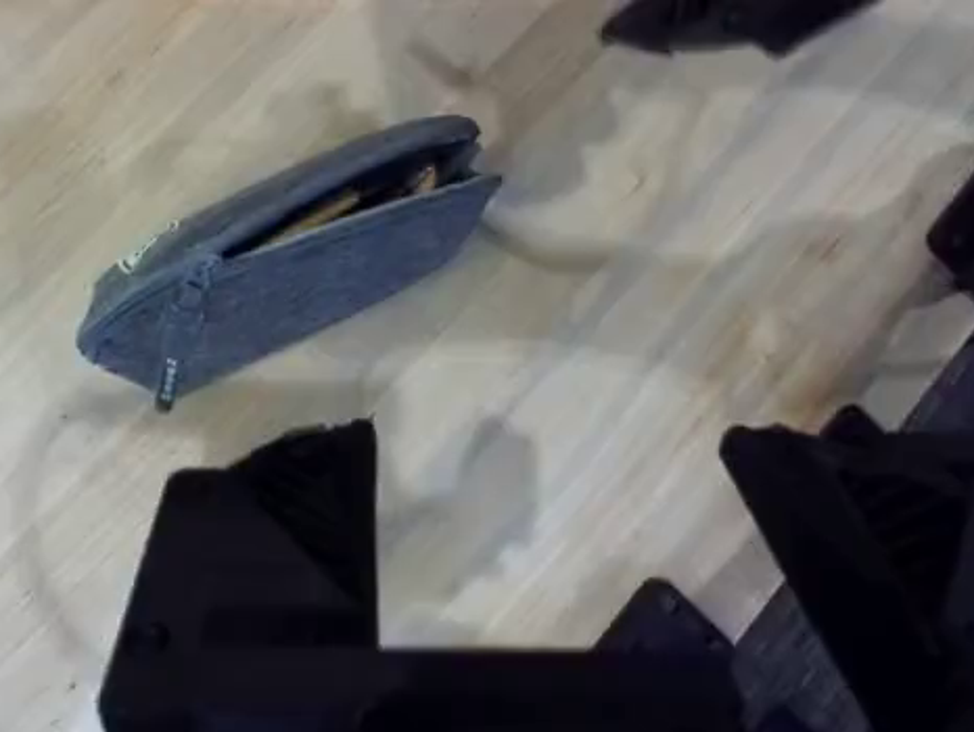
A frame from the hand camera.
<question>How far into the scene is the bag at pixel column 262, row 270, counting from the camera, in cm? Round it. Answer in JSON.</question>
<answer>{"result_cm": 35}</answer>
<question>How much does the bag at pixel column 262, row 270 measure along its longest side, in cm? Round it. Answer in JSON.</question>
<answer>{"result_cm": 22}</answer>
